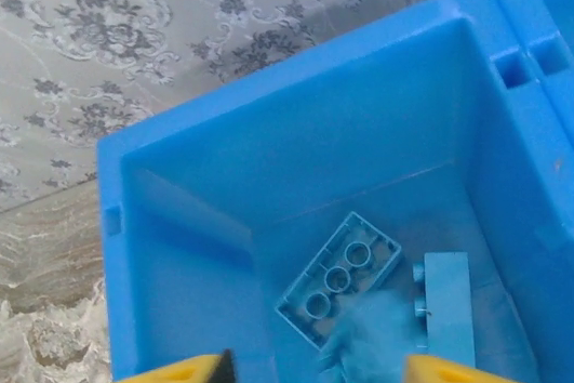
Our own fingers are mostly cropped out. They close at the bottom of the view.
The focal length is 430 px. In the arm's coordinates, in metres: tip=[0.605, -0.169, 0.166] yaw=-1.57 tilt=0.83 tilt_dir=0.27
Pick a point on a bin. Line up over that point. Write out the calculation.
Bin: pixel (119, 184)
Where the gripper would land: (382, 375)
Offset right in the picture ≈ -0.082 m
Offset up in the picture ≈ 0.066 m
Picture right, in the arm's axes = (cos(yaw), sin(yaw)) = (cos(-1.57), sin(-1.57)) = (0.001, -1.000)
Picture up, in the arm's axes = (-sin(yaw), cos(yaw)) = (1.000, 0.001)
Move = offset right * picture right + offset up * picture up = -0.082 * (0.001, -1.000) + 0.066 * (1.000, 0.001) = (0.066, 0.082) m
Goal = tip + move = (0.605, -0.169) + (0.066, 0.082) = (0.671, -0.087) m
Length of the move = sqrt(0.066^2 + 0.082^2) = 0.105 m
Lined up before moving (within 0.02 m)? 0.105 >= 0.02, so no
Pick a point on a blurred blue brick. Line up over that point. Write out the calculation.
Blurred blue brick: pixel (374, 347)
Where the gripper would land: (382, 375)
Offset right in the picture ≈ -0.003 m
Offset up in the picture ≈ 0.011 m
Picture right, in the arm's axes = (cos(yaw), sin(yaw)) = (cos(-1.57), sin(-1.57)) = (0.001, -1.000)
Picture up, in the arm's axes = (-sin(yaw), cos(yaw)) = (1.000, 0.001)
Move = offset right * picture right + offset up * picture up = -0.003 * (0.001, -1.000) + 0.011 * (1.000, 0.001) = (0.011, 0.003) m
Goal = tip + move = (0.605, -0.169) + (0.011, 0.003) = (0.616, -0.166) m
Length of the move = sqrt(0.011^2 + 0.003^2) = 0.011 m
Lined up before moving (within 0.02 m)? 0.011 < 0.02, so yes
